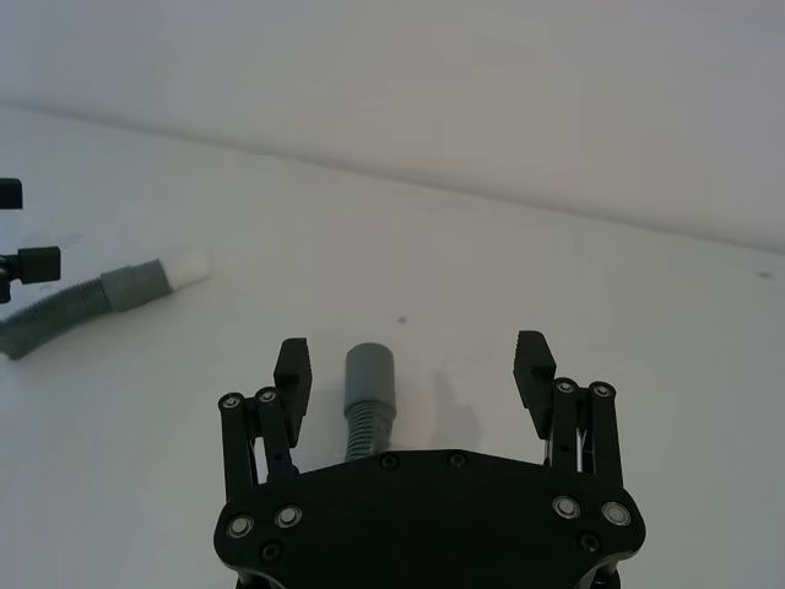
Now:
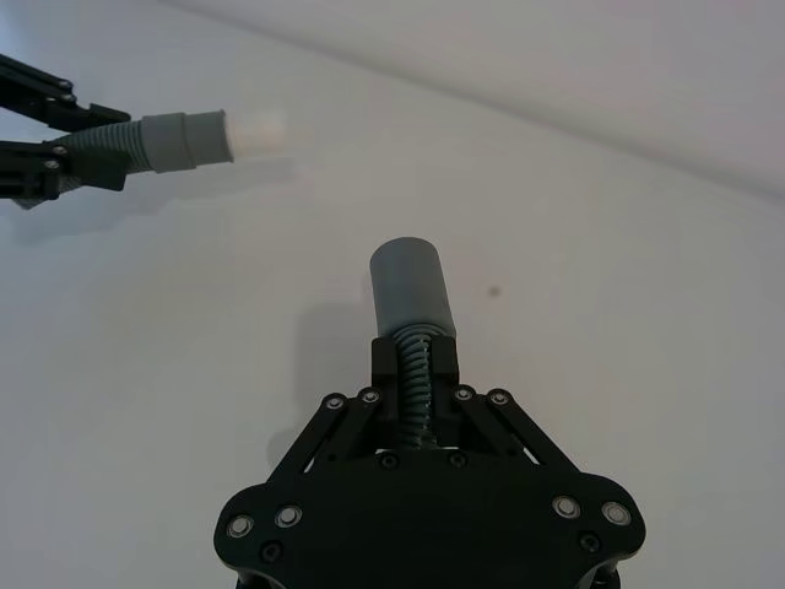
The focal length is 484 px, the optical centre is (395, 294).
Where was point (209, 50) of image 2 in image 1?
[148, 158]
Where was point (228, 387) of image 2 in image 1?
[198, 423]
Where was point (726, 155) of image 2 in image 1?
[569, 194]
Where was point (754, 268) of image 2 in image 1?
[596, 275]
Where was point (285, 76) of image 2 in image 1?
[216, 172]
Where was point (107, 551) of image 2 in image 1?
[115, 561]
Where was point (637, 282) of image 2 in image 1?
[510, 299]
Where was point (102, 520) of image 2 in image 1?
[108, 540]
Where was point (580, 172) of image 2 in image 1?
[462, 220]
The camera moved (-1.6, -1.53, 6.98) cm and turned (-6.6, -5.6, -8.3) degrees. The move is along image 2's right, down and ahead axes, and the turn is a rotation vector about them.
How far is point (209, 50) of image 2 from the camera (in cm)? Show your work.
Same point in image 1: (148, 158)
Lens distortion: small
Corrected for the turn = (148, 158) rotated by (6.6, 5.6, 8.3) degrees = (222, 71)
Shift in y = 71 - 50 = 21 px
Pixels from centre = 71 - 294 = -223 px
Depth = (focal length * move down - pixels from centre * move ahead) / shift = (484 * (-1.53) - (-223) * 6.98) / 21 = (-740.52 - (-1556.54)) / 21 = 816.02 / 21 = 38.9 cm
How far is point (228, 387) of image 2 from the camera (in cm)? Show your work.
Same point in image 1: (198, 423)
Lens distortion: small
Corrected for the turn = (198, 423) rotated by (6.6, 5.6, 8.3) degrees = (243, 337)
Shift in y = 337 - 387 = -50 px
Pixels from centre = 337 - 294 = 43 px
Depth = (focal length * move down - pixels from centre * move ahead) / shift = (484 * (-1.53) - 43 * 6.98) / (-50) = (-740.52 - 300.14) / (-50) = -1040.66 / (-50) = 20.8 cm
